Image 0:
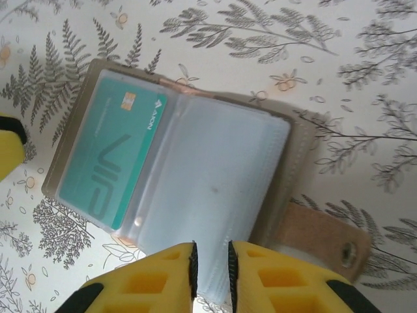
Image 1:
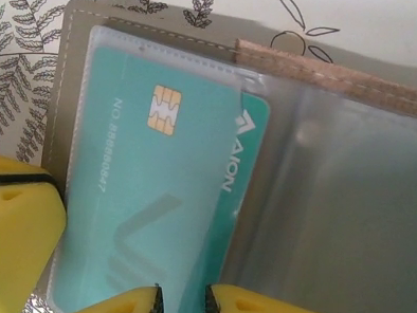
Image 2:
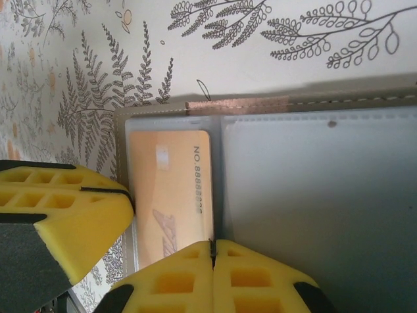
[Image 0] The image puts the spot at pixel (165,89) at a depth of 15.2 centimetres.
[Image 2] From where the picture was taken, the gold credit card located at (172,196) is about 11.1 centimetres away.
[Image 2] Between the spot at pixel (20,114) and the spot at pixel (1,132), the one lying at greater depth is the spot at pixel (1,132).
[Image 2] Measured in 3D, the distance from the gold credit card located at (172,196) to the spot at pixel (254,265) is 5.1 centimetres.
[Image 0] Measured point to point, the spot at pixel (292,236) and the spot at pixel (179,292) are 8.7 centimetres apart.
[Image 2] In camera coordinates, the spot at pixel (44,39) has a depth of 22.0 centimetres.
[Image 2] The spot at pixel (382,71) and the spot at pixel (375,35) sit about 0.9 centimetres from each other.
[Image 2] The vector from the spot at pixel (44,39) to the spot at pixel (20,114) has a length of 12.8 centimetres.
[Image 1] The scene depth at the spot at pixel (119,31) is 11.0 centimetres.
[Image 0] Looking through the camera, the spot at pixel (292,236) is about 13.0 centimetres away.
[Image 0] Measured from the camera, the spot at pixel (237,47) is 15.2 centimetres away.
